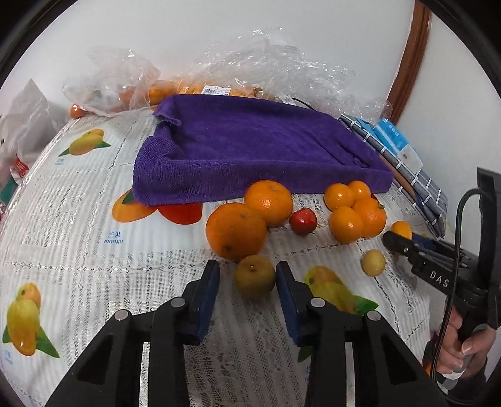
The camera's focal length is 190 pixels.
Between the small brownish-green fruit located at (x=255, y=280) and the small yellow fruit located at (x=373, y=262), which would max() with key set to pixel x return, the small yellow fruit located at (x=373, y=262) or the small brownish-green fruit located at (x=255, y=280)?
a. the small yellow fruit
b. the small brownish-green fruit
a
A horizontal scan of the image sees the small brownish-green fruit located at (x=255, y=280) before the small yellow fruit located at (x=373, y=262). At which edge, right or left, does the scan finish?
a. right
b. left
a
